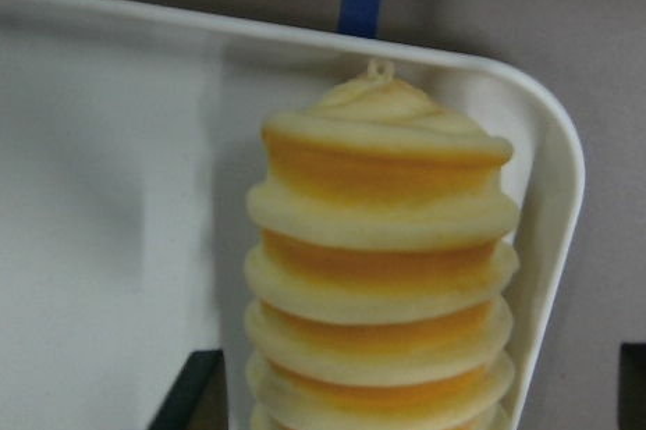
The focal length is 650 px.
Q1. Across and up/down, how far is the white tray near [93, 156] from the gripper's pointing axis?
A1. left 8.4 cm and up 4.9 cm

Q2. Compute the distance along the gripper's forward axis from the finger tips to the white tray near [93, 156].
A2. 1.3 cm

